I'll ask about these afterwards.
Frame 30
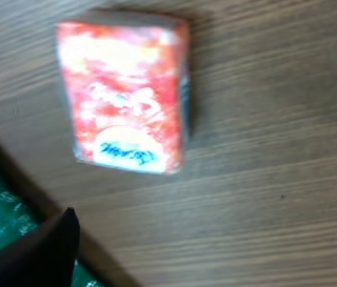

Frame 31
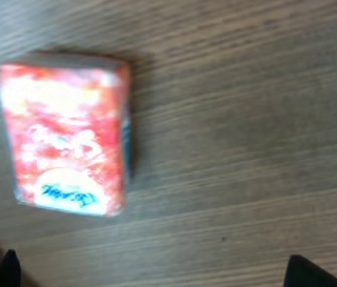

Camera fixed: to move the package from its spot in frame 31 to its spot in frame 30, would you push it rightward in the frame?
yes
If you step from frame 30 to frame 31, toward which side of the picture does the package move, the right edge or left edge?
left edge
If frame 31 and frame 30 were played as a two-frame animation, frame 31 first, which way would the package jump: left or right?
right
